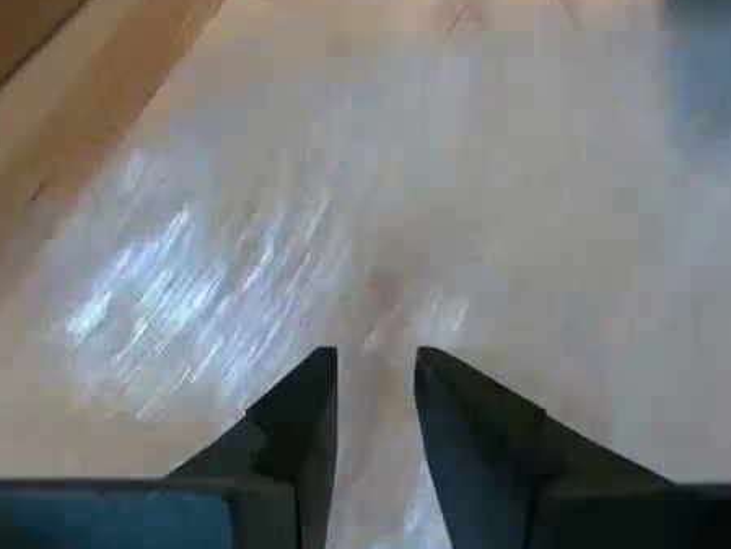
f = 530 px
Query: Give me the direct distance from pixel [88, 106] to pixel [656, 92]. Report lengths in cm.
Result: 27.1 cm
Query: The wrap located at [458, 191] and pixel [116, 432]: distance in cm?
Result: 14.8 cm
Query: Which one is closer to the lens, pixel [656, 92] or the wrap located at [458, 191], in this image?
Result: the wrap located at [458, 191]
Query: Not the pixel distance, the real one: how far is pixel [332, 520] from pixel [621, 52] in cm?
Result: 28.0 cm
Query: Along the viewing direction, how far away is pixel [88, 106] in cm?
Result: 17.0 cm
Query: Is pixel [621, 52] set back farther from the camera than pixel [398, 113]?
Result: yes
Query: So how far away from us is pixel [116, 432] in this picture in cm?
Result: 13.0 cm
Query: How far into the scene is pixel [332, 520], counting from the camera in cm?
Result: 13.9 cm
